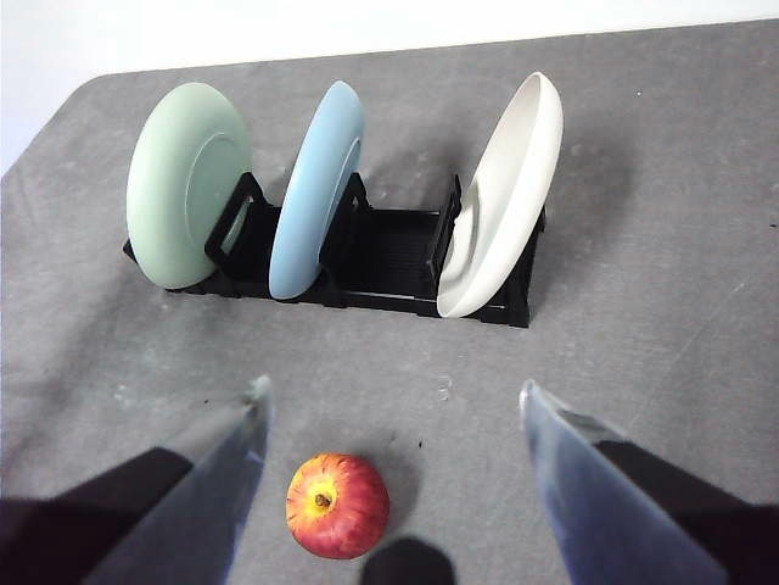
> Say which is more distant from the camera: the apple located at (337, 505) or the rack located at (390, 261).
the rack
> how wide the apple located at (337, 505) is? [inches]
2.8 in
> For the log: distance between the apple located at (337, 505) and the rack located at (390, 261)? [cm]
24.9 cm
